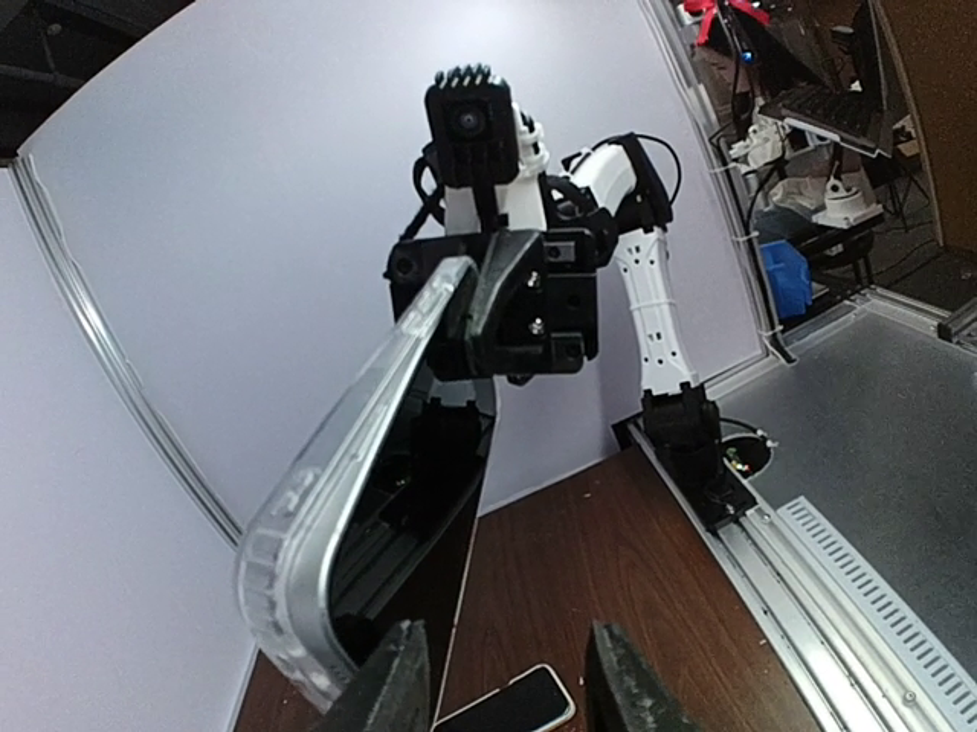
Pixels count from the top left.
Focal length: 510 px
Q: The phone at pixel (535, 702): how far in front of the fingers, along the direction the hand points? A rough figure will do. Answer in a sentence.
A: For the fingertips to be even with the phone at pixel (535, 702), the arm must advance 8 inches.
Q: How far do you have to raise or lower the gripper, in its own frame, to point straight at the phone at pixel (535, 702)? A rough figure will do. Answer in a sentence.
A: The tool-frame vertical offset from the gripper line to the phone at pixel (535, 702) comes out to 15 inches down.
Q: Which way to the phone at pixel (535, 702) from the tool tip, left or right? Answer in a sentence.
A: To center on the phone at pixel (535, 702), the arm must translate right.
